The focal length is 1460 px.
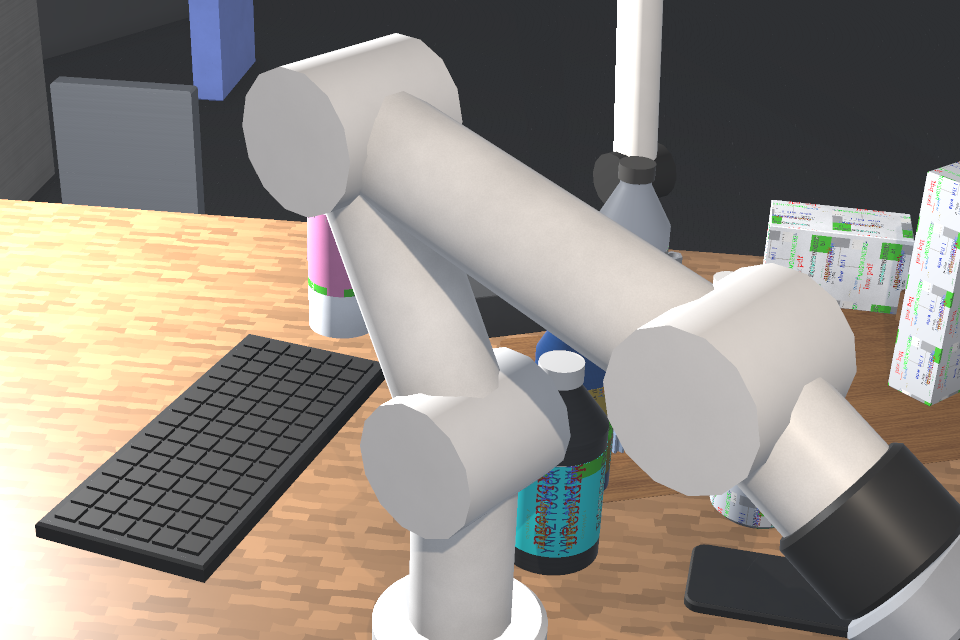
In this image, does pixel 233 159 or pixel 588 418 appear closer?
pixel 588 418

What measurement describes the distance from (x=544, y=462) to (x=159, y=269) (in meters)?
0.659

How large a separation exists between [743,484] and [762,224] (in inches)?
101.88

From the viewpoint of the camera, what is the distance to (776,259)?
1341 mm

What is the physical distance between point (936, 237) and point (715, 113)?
2.735 metres

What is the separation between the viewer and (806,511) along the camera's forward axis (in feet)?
2.088

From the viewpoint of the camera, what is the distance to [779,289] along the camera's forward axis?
664mm

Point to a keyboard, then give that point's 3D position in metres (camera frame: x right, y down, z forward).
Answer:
(214, 458), at (-0.193, 0.101, 1.060)

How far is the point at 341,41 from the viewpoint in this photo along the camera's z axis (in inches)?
168.71

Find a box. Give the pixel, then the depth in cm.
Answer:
[844,251], 132.5 cm

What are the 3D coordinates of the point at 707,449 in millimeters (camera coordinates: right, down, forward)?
(100, 57, 639)

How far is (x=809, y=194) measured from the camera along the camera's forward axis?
10.974ft

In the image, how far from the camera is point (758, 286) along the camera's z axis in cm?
66.6

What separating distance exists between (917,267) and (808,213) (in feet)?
0.663

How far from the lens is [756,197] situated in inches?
130.63

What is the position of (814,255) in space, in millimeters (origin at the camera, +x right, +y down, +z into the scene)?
(305, -59, 1332)

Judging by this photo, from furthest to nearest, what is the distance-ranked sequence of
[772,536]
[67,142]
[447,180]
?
[67,142] → [772,536] → [447,180]

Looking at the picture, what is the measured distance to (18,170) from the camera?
10.125 feet
